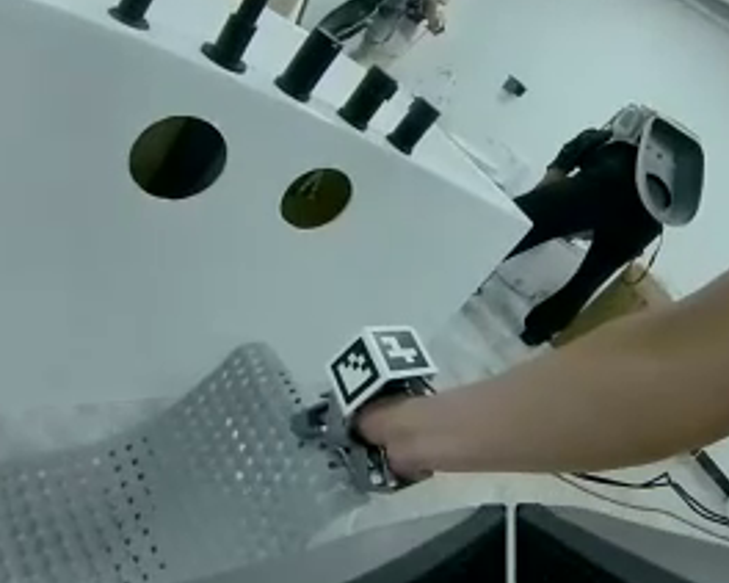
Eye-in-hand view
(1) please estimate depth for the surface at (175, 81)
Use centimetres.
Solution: 40.7cm
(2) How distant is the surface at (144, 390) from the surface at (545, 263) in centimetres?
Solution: 213.1cm
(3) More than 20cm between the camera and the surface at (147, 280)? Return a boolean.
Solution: True
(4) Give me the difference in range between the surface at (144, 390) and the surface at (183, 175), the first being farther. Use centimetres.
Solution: 25.0cm
